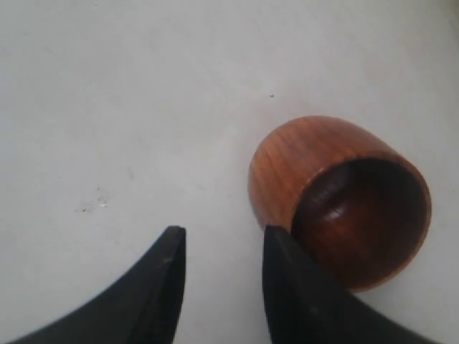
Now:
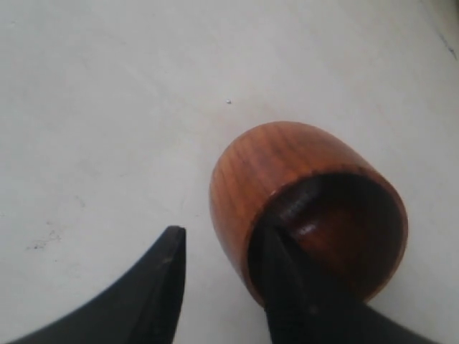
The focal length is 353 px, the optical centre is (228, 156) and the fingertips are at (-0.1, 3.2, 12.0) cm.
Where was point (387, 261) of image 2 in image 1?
[408, 246]
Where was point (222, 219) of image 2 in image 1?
[266, 194]
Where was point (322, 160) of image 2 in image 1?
[364, 146]
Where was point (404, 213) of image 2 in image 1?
[429, 201]
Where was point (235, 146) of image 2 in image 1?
[279, 133]
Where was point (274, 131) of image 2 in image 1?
[316, 122]
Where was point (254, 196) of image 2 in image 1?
[303, 173]
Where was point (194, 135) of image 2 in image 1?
[237, 123]
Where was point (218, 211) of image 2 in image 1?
[262, 188]
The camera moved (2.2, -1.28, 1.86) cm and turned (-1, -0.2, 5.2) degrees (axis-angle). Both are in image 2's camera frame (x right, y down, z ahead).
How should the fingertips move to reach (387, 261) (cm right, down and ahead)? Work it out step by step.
Same point in image 1: (408, 246)
Lens distortion: small
Without the rotation = (408, 246) rotated by (1, 0.2, -5.2) degrees = (416, 223)
Parallax in y = 223 - 261 = -38 px
Pixels from centre = 223 - 156 = 67 px
Depth = (focal length * move down - pixels from centre * move ahead) / parallax = (353 * (-1.28) - 67 * 1.86) / (-38) = (-451.84 - 124.62) / (-38) = -576.46 / (-38) = 15.2 cm
Right of the camera = (x - centre x) * depth / focal length = (387 - 228) * 15.2 / 353 = 6.8 cm
Down from the camera = (y - centre y) * depth / focal length = (261 - 156) * 15.2 / 353 = 4.5 cm
Offset = (right, down, depth) - fingertips = (6.8, 4.5, 15.2) - (-0.1, 3.2, 12.0) = (6.9, 1.3, 3.2) cm
Would the fingertips close on that exact spot? no
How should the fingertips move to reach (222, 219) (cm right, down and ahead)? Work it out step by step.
Same point in image 1: (266, 194)
Lens distortion: small
Without the rotation = (266, 194) rotated by (1, 0.2, -5.2) degrees = (270, 184)
Parallax in x = 270 - 222 = 48 px
Pixels from centre = 270 - 228 = 42 px
Depth = (focal length * move right - pixels from centre * move ahead) / parallax = (353 * 2.2 - 42 * 1.86) / 48 = (776.6 - 78.12) / 48 = 698.48 / 48 = 14.6 cm
Right of the camera = (x - centre x) * depth / focal length = (222 - 228) * 14.6 / 353 = -0.2 cm
Down from the camera = (y - centre y) * depth / focal length = (219 - 156) * 14.6 / 353 = 2.6 cm
Offset = (right, down, depth) - fingertips = (-0.2, 2.6, 14.6) - (-0.1, 3.2, 12.0) = (-0.1, -0.6, 2.6) cm
Would the fingertips close on that exact spot? no
